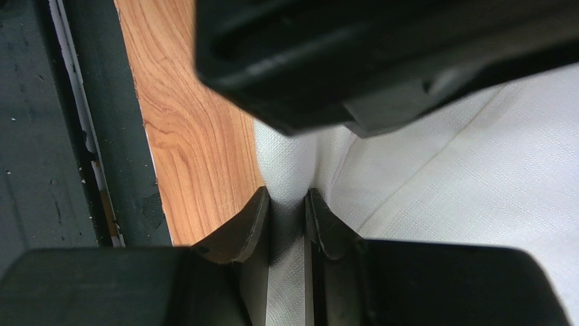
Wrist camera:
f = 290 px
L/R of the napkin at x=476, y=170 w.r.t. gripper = right
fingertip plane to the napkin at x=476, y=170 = 0.013 m
